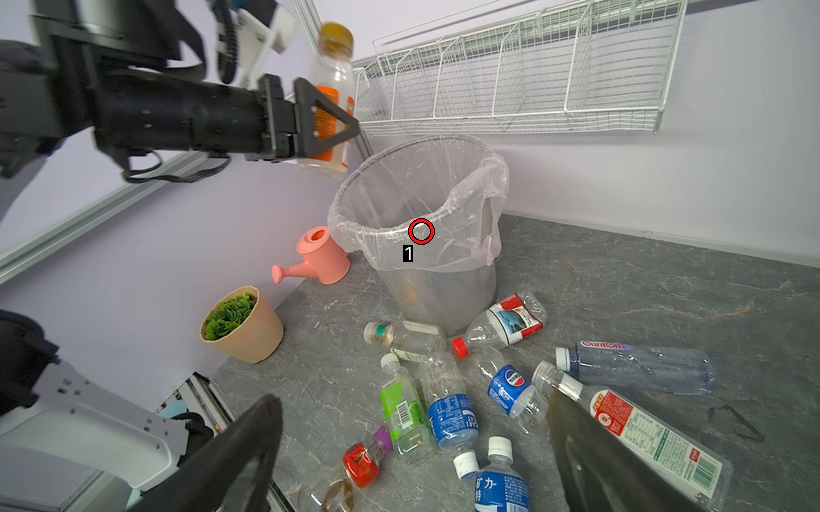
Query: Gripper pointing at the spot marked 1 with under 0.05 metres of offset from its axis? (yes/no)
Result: no
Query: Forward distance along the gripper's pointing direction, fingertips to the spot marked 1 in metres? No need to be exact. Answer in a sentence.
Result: To be level with the spot marked 1, the gripper must still advance 0.28 metres.
